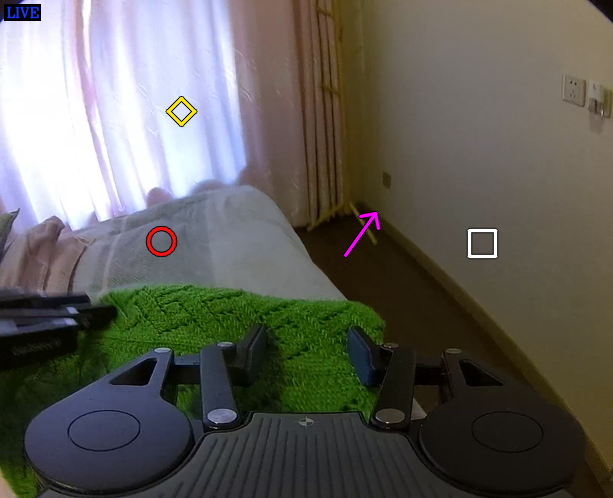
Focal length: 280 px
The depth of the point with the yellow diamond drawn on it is 43.8 inches.
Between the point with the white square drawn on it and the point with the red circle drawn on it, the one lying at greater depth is the point with the white square drawn on it.
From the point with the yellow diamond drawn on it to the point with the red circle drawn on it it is 29.6 inches.
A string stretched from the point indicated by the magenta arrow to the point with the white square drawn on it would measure 31.1 inches.
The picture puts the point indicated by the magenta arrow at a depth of 66.0 inches.
